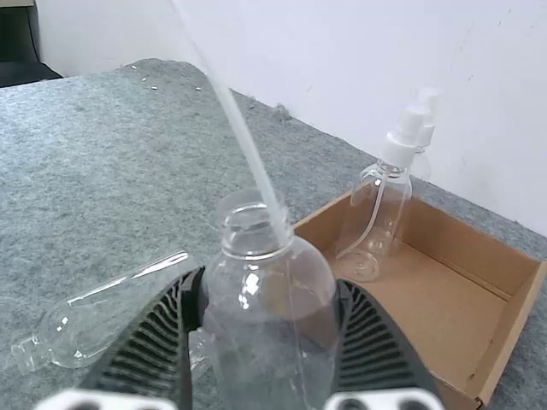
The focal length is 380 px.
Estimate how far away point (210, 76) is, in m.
0.663
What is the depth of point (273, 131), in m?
0.536
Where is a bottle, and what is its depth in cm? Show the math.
Position in the image: (270, 322)
Edge pixels: (209, 300), (334, 298)
Size in the image = √((334 - 209)² + (300 - 298)²) = 125 px
Actual size ≈ 3.7 cm
Depth = focal length · actual size / size in the image = 380 · 3.7 / 125 = 11.2 cm
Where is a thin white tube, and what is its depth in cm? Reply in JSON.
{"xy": [225, 96], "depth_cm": 59.7}
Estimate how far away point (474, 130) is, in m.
0.422
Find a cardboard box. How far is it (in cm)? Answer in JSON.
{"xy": [458, 289], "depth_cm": 32.9}
